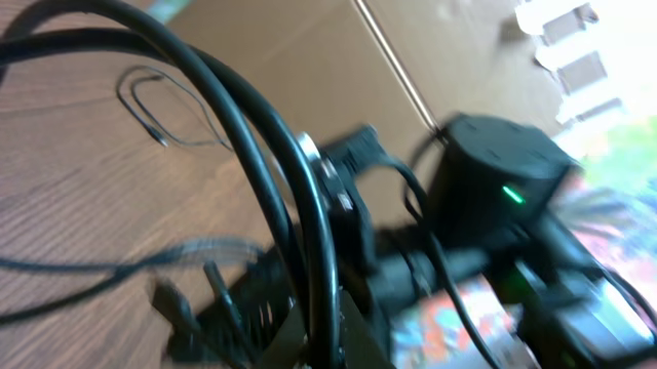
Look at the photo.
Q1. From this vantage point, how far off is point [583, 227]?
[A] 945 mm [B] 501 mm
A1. A

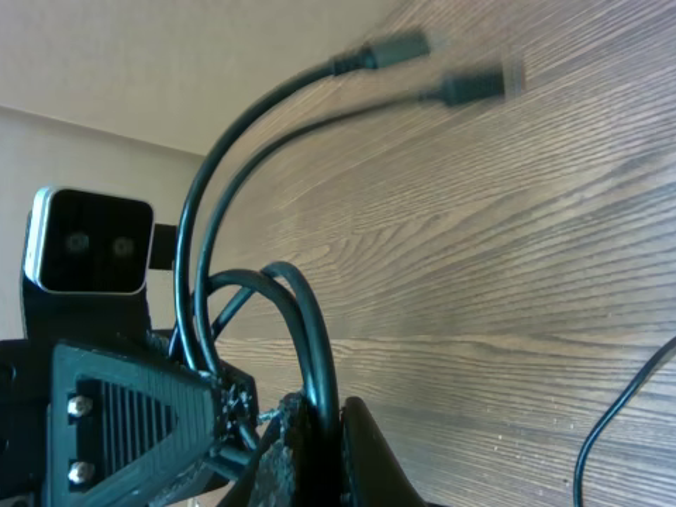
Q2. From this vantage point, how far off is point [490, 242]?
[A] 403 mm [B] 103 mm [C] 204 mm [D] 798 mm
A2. A

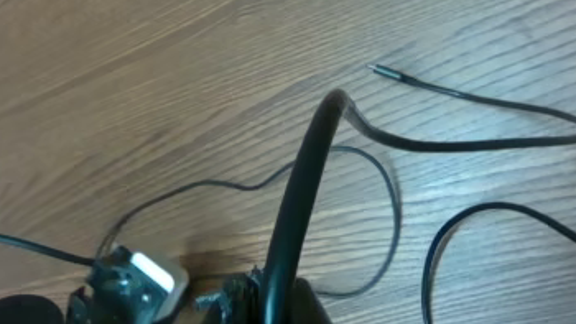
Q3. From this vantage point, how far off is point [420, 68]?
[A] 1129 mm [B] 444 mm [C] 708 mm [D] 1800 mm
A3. B

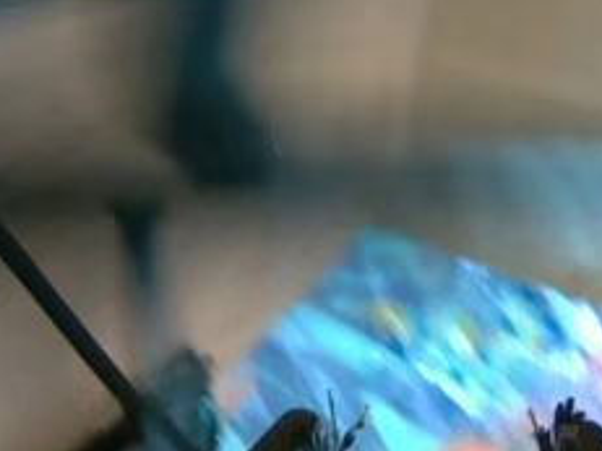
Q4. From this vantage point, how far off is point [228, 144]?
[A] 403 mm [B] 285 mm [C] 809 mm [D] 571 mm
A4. D

